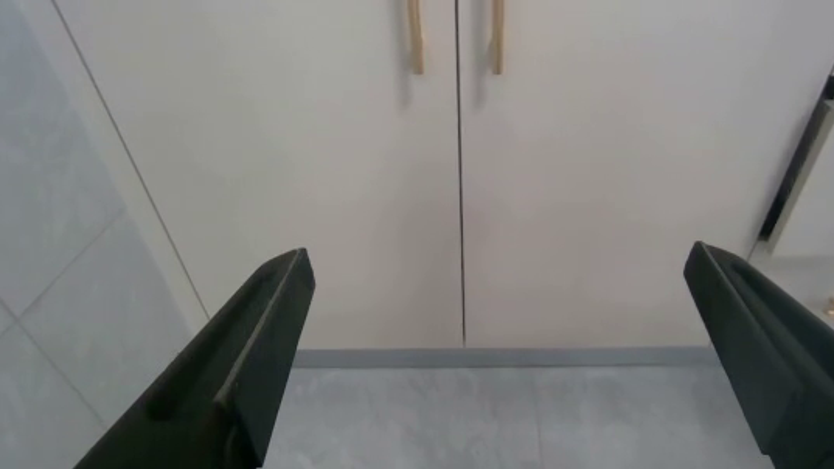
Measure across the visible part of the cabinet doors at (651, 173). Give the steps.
True span ≈ 40.1 cm
Edge pixels: (463, 173), (781, 173)
Span in pixels = 781 - 463 = 318 px
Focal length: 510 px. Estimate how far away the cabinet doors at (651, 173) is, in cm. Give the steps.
Distance = focal length × true span / span in pixels = 510 × 40.1 / 318 = 64.3 cm
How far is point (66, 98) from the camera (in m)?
0.54
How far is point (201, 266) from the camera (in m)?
0.72
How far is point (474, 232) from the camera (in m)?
0.69
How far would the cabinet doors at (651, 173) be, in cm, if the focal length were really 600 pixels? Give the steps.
Distance = focal length × true span / span in pixels = 600 × 40.1 / 318 = 75.7 cm
